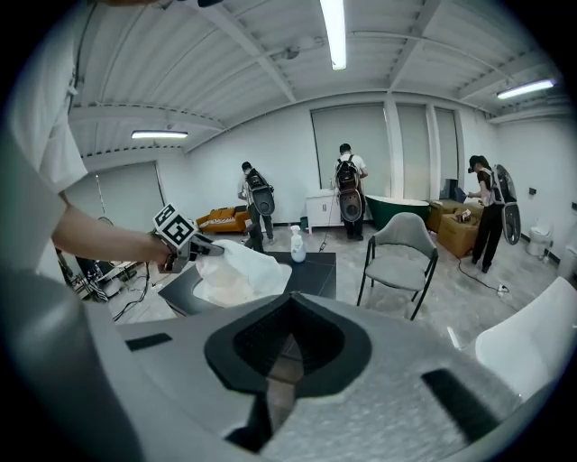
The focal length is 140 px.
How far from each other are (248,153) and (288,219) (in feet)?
6.517

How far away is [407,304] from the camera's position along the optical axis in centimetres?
92.3

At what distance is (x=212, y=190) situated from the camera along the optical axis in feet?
12.855

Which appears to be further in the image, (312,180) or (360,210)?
(312,180)

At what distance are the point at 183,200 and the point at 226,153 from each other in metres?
2.307

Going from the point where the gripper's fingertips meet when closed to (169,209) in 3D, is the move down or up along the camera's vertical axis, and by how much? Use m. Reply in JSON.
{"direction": "up", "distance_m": 0.091}

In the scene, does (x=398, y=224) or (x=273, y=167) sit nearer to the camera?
(x=398, y=224)

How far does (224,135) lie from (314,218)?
3347 millimetres

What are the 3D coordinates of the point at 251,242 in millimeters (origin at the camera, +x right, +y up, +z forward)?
(-191, -78, 671)

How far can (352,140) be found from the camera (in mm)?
2440

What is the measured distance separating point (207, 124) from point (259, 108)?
1.266 meters

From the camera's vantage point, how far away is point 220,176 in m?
3.629

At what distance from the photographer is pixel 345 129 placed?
239.6 cm

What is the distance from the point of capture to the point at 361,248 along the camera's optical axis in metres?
1.957

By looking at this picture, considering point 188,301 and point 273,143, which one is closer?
point 188,301

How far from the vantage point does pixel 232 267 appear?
1.199ft

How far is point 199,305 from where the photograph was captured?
44.5 centimetres

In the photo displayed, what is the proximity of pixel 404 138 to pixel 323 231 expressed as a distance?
2.644 meters

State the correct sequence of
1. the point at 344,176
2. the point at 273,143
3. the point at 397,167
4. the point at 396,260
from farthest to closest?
the point at 273,143
the point at 397,167
the point at 344,176
the point at 396,260

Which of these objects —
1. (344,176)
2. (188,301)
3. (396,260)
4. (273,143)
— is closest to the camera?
(188,301)

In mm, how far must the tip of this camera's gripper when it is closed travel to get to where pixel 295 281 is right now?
450

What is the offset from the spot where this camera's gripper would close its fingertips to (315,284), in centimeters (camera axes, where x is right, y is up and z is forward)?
(10.6, -16.7, 38.3)

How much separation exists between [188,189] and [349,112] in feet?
17.381

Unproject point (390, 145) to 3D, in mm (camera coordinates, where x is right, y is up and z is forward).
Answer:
(2049, 1645, 2148)

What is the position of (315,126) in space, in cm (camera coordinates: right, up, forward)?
(55.2, 218.3, 256.2)

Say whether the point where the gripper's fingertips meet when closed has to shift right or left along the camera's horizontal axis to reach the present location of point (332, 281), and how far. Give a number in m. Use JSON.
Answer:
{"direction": "right", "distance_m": 0.169}

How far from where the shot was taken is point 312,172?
113.56 inches
